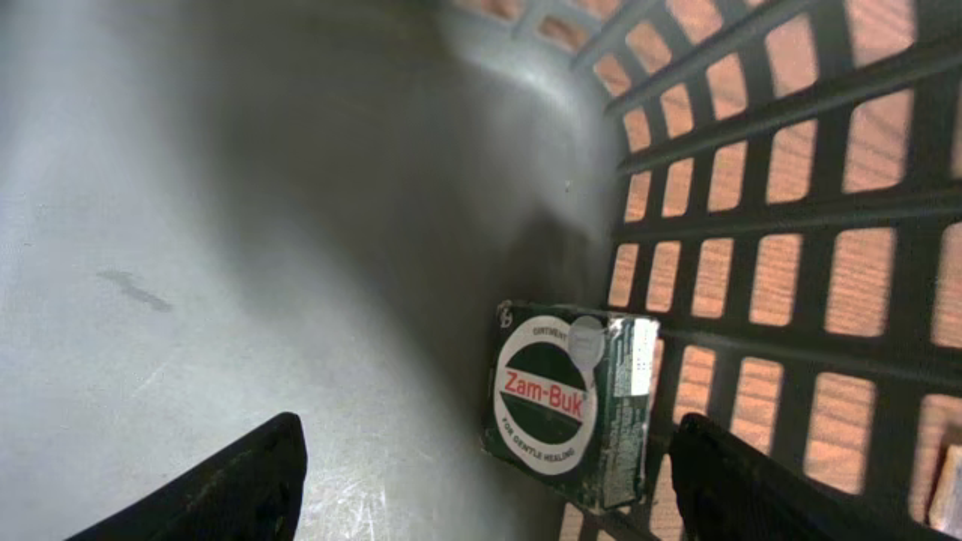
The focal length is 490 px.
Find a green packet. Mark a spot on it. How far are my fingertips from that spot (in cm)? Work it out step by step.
Where the fingertips would meet: pixel (479, 443), depth ≈ 9.5 cm
Green packet: pixel (568, 398), depth ≈ 16.8 cm
Forward = object depth - fingertip depth = 16.8 - 9.5 = 7.3 cm
Right of the fingertips ≈ 3.0 cm
Down from the fingertips ≈ 1.0 cm
Straight-line distance = sqrt(forward^2 + right^2 + down^2) = sqrt(7.3^2 + 3.0^2 + 1.0^2) = 8.0 cm
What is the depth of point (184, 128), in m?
0.182
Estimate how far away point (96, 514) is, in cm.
17.0
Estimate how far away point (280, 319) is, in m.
0.190
